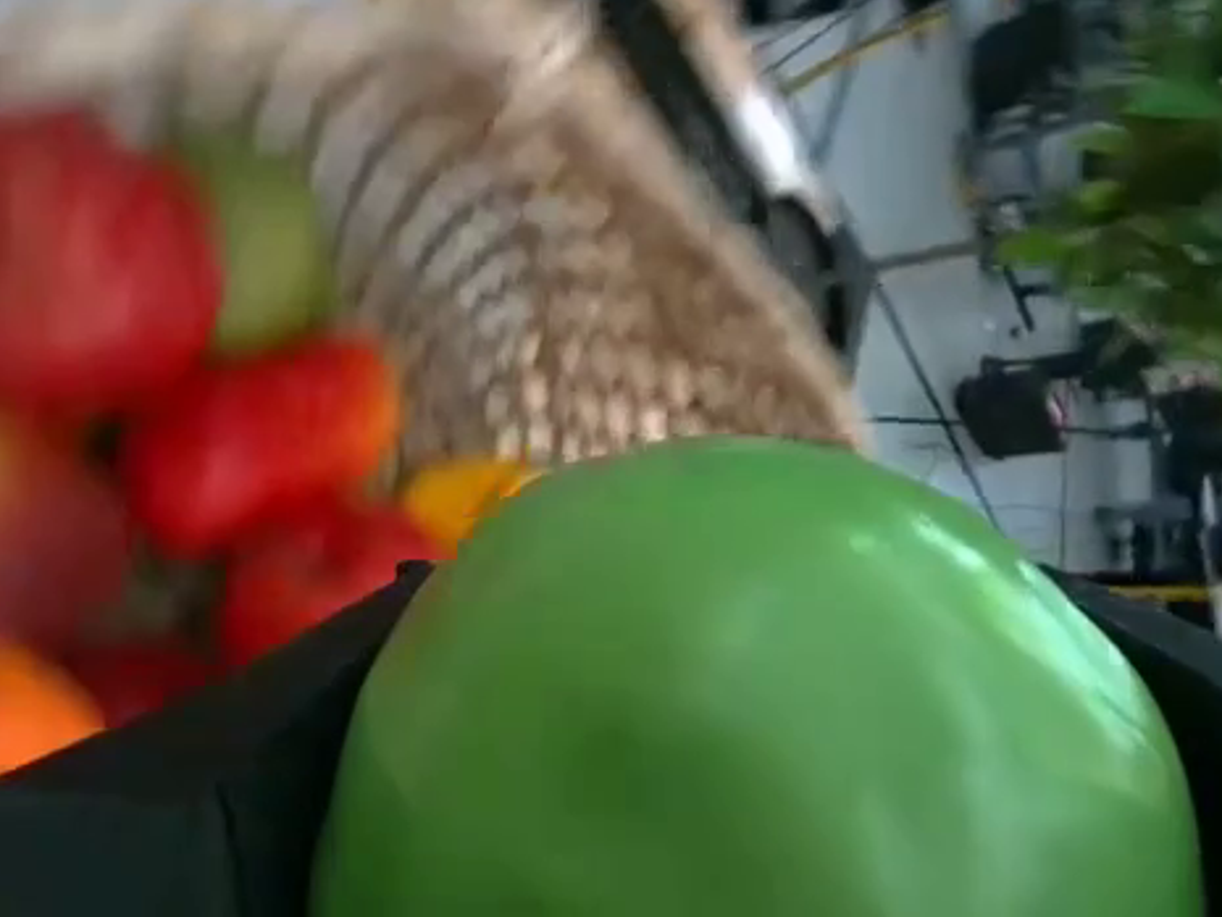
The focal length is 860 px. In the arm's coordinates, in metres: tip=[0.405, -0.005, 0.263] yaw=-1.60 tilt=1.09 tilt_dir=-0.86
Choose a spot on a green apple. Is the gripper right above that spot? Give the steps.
Green apple: pixel (745, 681)
Where the gripper would land: (80, 642)
Gap right in the image ≈ -0.031 m, ignoring height (the point only appears right of the landing spot because of the viewpoint)
Gap up in the image ≈ -0.011 m
Image right, in the arm's axes = (cos(yaw), sin(yaw)) = (cos(-1.60), sin(-1.60)) = (-0.029, -1.000)
Image up, in the arm's axes = (-sin(yaw), cos(yaw)) = (1.000, -0.029)
Move = gap right × image right + gap up × image up = -0.031 × (-0.029, -1.000) + (-0.011) × (1.000, -0.029) = (-0.010, 0.031) m
New position = tip + move = (0.405, -0.005) + (-0.010, 0.031) = (0.395, 0.026) m
Distance to move = √((-0.010)² + 0.031²) = 0.033 m
Lined up (within 0.02 m)? 0.033 ≥ 0.02, so no
